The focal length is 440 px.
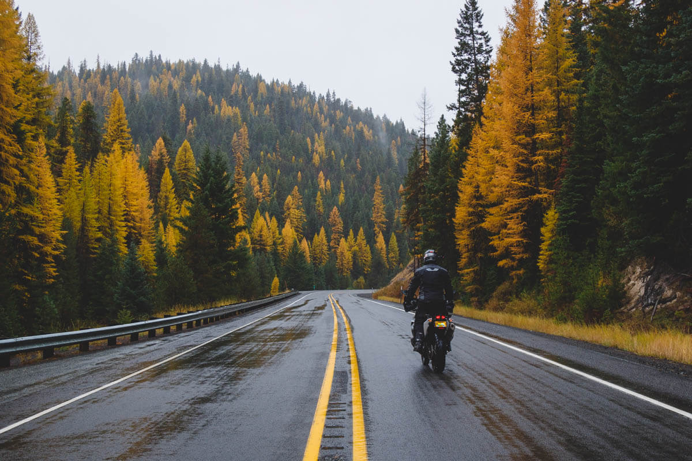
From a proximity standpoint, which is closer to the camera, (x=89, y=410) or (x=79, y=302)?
(x=89, y=410)

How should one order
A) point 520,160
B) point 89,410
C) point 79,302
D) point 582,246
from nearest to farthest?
point 89,410
point 582,246
point 520,160
point 79,302

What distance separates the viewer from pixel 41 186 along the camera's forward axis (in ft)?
111

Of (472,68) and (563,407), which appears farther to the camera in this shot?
(472,68)

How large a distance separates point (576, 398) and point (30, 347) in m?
11.1

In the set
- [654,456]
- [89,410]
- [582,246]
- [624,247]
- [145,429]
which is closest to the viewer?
[654,456]

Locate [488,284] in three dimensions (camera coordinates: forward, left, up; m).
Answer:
(31.83, -10.22, -3.92)

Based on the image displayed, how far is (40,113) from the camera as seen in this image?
1645 inches

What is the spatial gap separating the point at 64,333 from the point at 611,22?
23086 mm

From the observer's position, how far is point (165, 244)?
64.2 m

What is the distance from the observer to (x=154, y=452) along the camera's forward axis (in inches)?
162

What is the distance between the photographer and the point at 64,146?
6750 cm

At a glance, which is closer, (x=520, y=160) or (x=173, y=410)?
(x=173, y=410)

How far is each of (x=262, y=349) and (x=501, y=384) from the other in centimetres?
626

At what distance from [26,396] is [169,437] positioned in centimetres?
369

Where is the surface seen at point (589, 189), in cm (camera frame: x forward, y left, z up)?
(2141, -1178, 197)

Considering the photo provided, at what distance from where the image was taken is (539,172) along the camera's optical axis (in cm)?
2559

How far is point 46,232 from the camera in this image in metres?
29.3

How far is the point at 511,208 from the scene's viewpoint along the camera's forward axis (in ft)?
83.5

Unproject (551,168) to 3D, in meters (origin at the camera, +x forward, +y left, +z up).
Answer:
(25.48, -11.84, 3.57)

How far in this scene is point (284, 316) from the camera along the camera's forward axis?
2348 centimetres

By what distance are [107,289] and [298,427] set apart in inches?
1949

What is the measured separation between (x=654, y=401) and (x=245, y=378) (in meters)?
5.90
